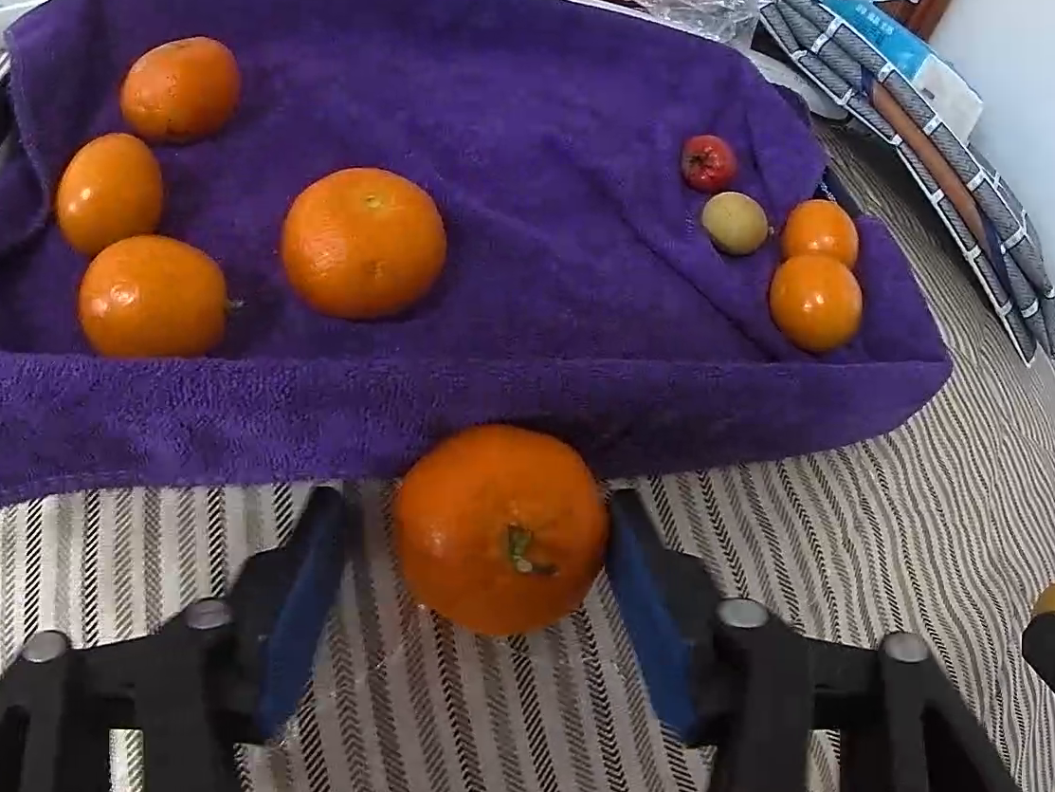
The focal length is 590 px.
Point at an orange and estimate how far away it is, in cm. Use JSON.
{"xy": [500, 526], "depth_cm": 9.6}
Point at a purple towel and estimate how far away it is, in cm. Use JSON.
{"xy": [484, 112], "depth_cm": 21.2}
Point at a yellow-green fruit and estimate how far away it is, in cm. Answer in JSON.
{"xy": [736, 223], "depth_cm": 18.8}
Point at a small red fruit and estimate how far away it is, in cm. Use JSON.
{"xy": [707, 161], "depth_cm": 21.0}
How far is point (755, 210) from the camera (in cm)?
18.8
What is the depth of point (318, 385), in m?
0.103
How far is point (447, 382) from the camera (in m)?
0.109
